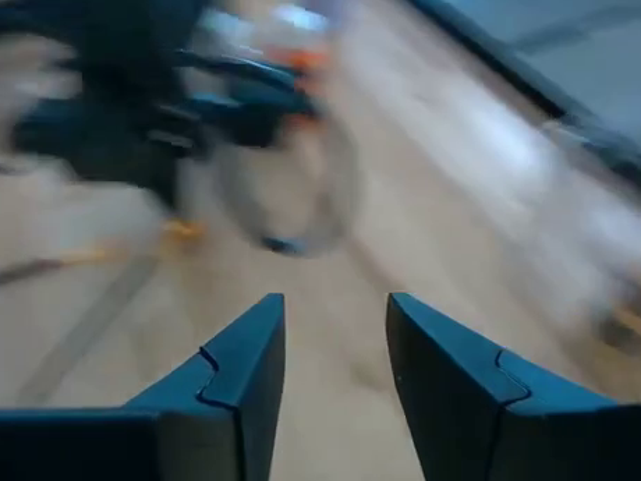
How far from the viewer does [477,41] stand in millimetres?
482

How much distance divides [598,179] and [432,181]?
0.457 feet

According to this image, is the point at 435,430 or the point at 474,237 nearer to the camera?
the point at 435,430

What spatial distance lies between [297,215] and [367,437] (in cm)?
17.0

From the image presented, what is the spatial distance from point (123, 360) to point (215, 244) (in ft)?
0.336

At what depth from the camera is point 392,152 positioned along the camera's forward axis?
1.309ft

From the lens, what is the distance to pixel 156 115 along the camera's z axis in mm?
224

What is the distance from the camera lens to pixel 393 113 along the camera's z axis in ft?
1.409

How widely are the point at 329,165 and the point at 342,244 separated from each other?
84 mm

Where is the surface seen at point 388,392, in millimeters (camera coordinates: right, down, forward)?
(41, 92, 276)

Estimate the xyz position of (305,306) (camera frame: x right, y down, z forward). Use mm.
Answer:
(-10, 45, 309)

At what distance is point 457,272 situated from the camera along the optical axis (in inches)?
12.90

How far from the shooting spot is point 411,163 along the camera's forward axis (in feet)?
1.284

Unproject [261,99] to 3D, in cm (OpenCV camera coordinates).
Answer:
(-3.5, -8.3, 26.6)

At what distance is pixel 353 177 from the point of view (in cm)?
38.0

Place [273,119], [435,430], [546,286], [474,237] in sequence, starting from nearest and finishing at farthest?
[435,430], [273,119], [546,286], [474,237]

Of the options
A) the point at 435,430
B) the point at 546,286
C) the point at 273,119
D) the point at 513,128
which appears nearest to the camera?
the point at 435,430

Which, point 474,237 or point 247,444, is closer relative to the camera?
point 247,444

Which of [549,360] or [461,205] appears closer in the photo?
[549,360]

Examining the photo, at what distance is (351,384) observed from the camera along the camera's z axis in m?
0.279

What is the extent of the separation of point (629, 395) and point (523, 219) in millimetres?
138

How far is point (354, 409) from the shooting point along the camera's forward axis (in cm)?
27.0

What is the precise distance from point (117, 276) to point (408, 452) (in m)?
0.226
